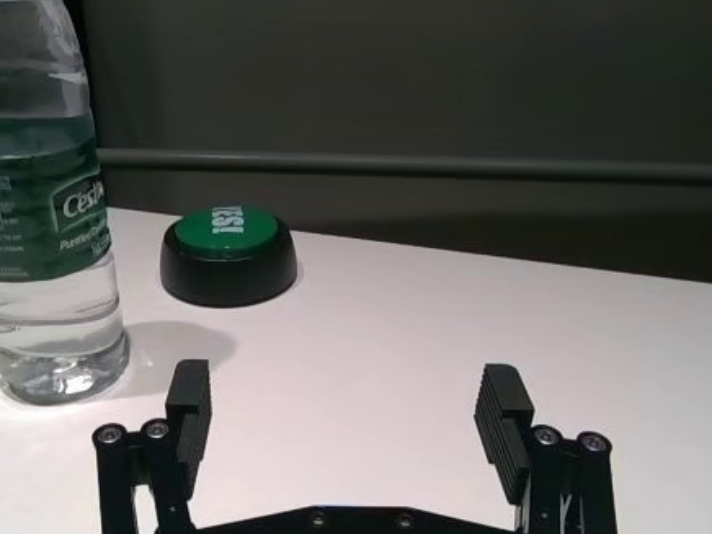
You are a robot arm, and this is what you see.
The distance between the lens and point (x=33, y=387) is 284 mm.
As the crow flies, point (x=654, y=531) to point (x=373, y=185) is 774 mm.
The camera is separated from point (x=654, y=531) by 246 mm.
The picture puts point (x=90, y=120) at a depth of 261 mm.
The distance from the camera to point (x=493, y=329) is 370 mm.
The distance between the lens and point (x=273, y=435) is 282 mm.
